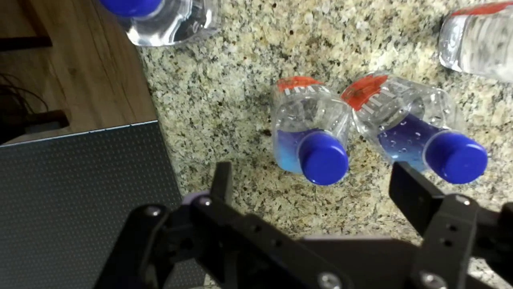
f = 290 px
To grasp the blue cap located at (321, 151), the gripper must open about 0.03 m.
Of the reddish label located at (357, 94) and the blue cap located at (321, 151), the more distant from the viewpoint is the reddish label.
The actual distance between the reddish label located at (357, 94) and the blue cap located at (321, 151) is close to 0.14 m.
